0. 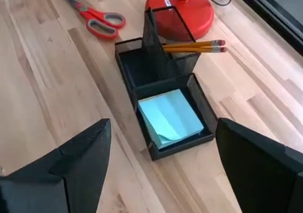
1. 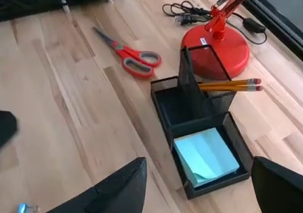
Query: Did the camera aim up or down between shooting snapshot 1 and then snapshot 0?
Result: Down.
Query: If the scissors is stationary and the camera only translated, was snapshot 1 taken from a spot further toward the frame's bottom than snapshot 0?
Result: No.
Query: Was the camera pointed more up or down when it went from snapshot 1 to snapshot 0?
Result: Down.
